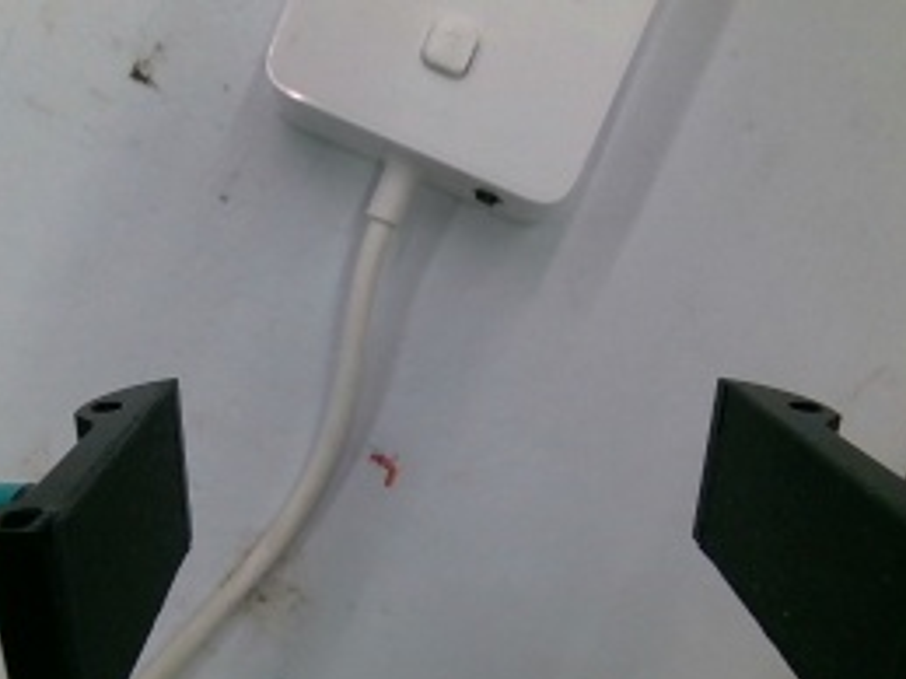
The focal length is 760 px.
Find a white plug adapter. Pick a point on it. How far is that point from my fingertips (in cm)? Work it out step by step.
Where the fingertips would meet: pixel (445, 433), depth ≈ 11.2 cm
White plug adapter: pixel (466, 85), depth ≈ 19.1 cm
Forward = object depth − fingertip depth = 19.1 − 11.2 = 7.9 cm
Right of the fingertips ≈ 1.2 cm
Down from the fingertips ≈ -8.6 cm
Straight-line distance = √(forward² + right² + down²) = √(7.9² + 1.2² + (-8.6)²) = 11.7 cm
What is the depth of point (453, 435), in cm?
22.9
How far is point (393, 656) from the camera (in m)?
0.237
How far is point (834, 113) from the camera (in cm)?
21.7
